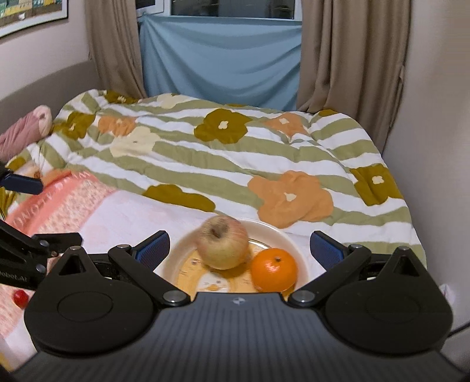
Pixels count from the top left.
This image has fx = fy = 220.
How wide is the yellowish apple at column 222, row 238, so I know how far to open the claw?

2.6 in

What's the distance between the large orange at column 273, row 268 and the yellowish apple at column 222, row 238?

2.9 in

